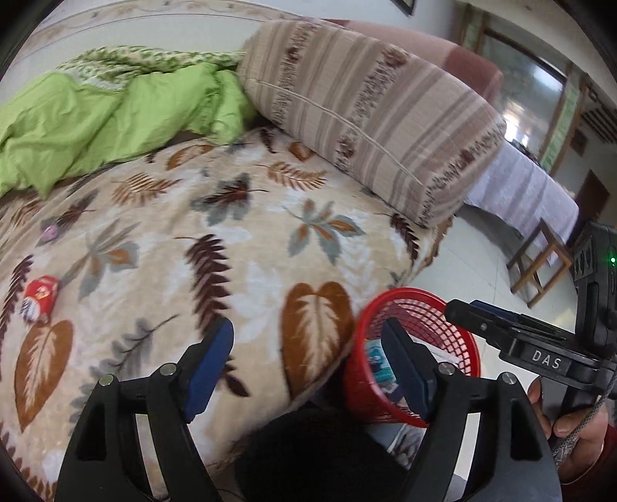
Locate a leaf-patterned blanket and estimate the distance from the camera (cm). If something is missing from the image, reply "not visible".
(239, 247), 33.4 centimetres

